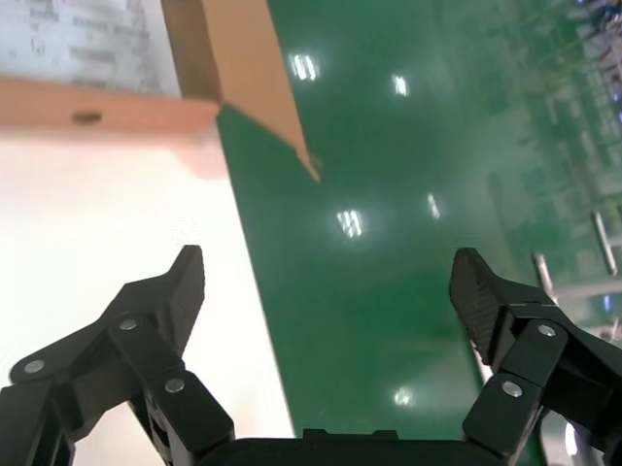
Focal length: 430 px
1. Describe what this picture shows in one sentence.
An open black two-fingered gripper hangs above the edge of a white surface holding an open cardboard box, with a shiny green floor beyond.
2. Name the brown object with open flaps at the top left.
A cardboard box
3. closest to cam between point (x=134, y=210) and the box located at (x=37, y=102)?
The box located at (x=37, y=102).
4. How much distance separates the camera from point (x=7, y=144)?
25.8 cm.
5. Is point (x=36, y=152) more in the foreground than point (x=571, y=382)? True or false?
False.
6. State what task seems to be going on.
Unclear; perhaps handling a cardboard box
